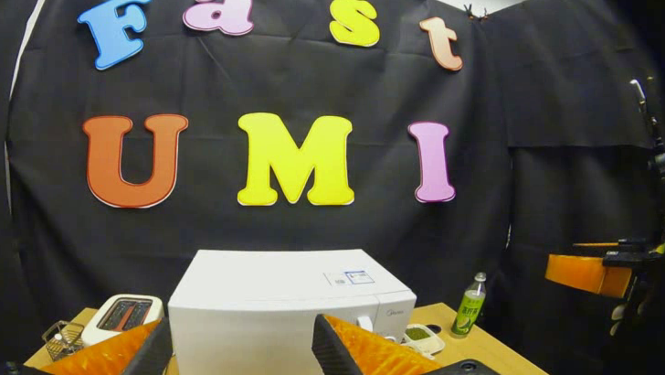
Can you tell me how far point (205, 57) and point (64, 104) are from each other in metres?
0.448

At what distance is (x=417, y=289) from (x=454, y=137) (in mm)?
597

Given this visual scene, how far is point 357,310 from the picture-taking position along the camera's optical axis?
40.4 cm

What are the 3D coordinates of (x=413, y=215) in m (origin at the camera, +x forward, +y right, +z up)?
(0.923, 0.267, -0.098)

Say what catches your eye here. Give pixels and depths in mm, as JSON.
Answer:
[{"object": "white microwave oven", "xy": [289, 316], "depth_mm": 375}]

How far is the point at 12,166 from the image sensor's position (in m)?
0.430

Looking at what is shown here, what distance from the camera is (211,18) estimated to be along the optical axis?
0.689m

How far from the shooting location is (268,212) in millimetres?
794

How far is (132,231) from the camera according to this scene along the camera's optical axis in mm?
633

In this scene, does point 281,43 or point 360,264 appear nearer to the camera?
point 360,264

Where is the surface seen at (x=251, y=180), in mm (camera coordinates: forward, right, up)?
(770, -218, 22)

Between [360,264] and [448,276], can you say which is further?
[448,276]

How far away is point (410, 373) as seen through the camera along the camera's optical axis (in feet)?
0.276

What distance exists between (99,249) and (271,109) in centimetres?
66.9

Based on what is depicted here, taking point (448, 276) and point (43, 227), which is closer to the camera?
point (43, 227)

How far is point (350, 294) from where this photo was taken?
0.428m

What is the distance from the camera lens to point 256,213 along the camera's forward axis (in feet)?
2.559

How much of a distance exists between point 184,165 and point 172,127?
0.123 metres
